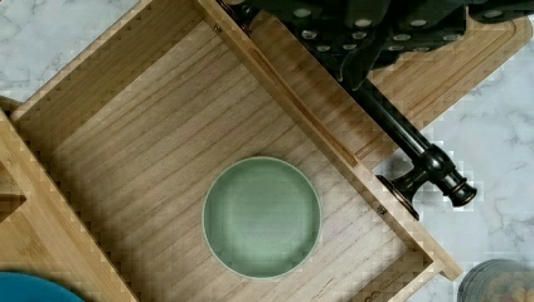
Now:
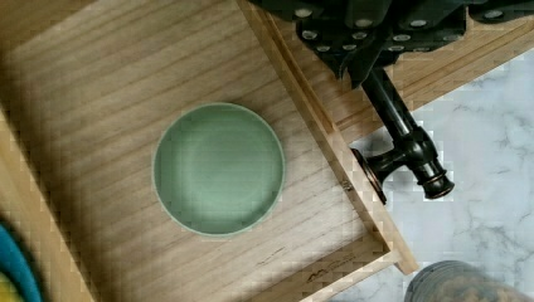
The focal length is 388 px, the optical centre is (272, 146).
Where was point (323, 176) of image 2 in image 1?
[354, 204]
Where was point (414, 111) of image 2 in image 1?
[423, 130]
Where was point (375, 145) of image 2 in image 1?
[396, 165]
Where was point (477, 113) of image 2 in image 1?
[483, 118]
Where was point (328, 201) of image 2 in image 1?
[364, 227]
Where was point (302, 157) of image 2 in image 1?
[332, 190]
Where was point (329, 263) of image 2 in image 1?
[380, 284]
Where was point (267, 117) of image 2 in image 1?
[292, 160]
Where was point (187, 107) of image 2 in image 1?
[219, 166]
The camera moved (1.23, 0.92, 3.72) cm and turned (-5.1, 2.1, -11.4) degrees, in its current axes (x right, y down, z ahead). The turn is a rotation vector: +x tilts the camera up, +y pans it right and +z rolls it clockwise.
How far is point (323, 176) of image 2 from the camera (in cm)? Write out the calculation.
In image 1: (354, 204)
Lens distortion: small
With the camera's turn undone = (354, 204) rotated by (5.1, -2.1, 11.4) degrees = (329, 182)
Shift in x = 329 - 323 = 6 px, too small to triangulate
Depth by eye ≈ 37.4 cm
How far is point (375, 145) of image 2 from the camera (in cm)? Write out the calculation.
In image 1: (396, 165)
Lens distortion: small
With the camera's turn undone = (396, 165) rotated by (5.1, -2.1, 11.4) degrees = (378, 153)
Shift in y = 153 - 145 = 8 px, too small to triangulate
Depth by eye ≈ 39.9 cm
